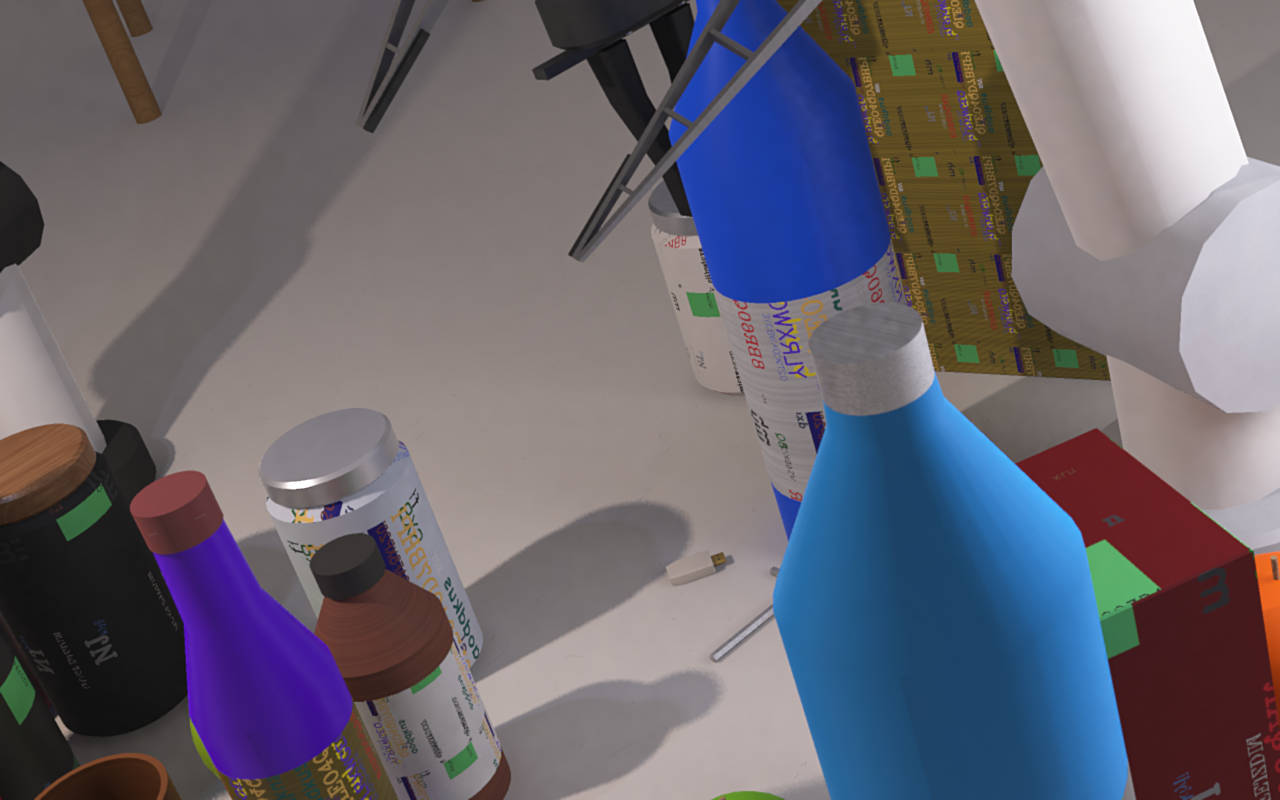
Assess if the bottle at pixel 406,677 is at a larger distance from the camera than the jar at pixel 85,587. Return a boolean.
false
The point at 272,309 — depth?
1420 millimetres
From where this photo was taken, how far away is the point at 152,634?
965 millimetres
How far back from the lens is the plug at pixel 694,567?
953 millimetres
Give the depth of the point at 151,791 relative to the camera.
829 millimetres
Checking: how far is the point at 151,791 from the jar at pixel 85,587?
146 millimetres
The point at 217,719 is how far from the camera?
709 millimetres
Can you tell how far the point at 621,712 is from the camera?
879 millimetres
